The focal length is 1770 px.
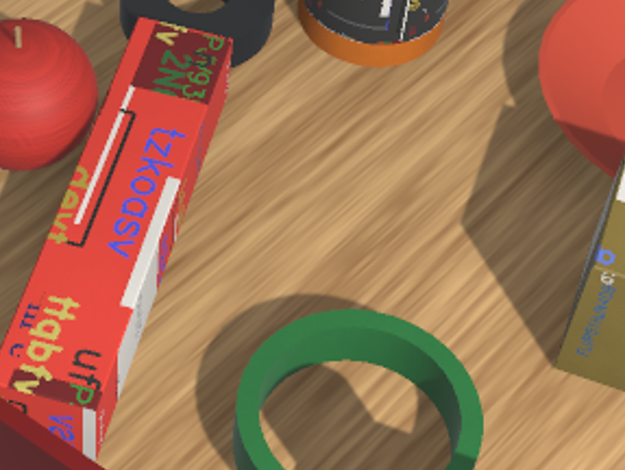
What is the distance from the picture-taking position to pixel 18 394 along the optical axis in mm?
640

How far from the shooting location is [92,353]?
2.129 ft

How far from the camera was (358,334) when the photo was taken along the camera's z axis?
27.10 inches

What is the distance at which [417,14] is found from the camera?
0.777 m

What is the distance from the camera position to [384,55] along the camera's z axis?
2.603ft

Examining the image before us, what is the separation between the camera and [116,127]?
2.344ft

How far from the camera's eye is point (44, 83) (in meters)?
0.703

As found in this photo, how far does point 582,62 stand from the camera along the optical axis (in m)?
0.798
